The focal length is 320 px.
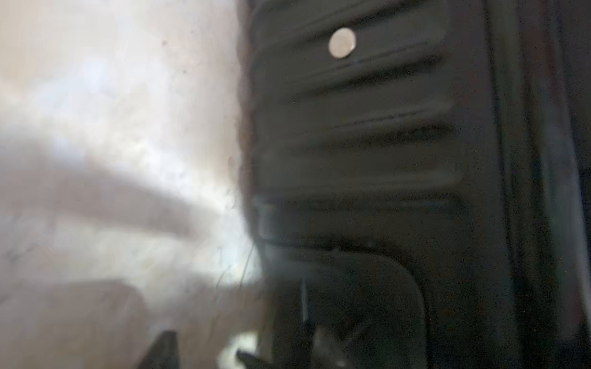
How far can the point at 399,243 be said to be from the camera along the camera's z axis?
0.342 feet

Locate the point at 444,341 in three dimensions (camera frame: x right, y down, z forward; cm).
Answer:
(3.9, 3.9, 9.9)

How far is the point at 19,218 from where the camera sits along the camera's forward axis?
66mm

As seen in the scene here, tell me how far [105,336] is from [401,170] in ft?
0.315

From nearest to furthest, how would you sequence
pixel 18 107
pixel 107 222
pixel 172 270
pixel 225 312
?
pixel 18 107 → pixel 107 222 → pixel 172 270 → pixel 225 312

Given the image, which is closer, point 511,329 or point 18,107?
point 18,107

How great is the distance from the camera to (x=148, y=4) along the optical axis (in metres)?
0.103

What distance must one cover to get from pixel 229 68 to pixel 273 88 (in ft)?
0.086

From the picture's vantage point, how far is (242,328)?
14.3cm

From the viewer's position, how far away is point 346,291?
0.381ft

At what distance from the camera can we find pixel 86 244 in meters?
0.081

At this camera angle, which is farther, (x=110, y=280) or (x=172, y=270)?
(x=172, y=270)

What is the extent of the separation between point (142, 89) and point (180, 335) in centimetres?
8.0

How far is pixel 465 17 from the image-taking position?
101mm

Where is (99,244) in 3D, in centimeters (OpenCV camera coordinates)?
(-5.5, 1.6, 8.4)

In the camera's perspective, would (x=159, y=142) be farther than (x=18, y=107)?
Yes

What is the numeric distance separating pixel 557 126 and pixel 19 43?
132 mm

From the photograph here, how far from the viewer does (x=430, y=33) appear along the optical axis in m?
0.105

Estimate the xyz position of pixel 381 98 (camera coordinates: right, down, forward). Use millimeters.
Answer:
(26, -26, 109)

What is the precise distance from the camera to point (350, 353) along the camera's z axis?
0.372ft

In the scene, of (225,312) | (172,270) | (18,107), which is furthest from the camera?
(225,312)

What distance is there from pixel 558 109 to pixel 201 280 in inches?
4.56

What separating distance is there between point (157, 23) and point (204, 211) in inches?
2.66
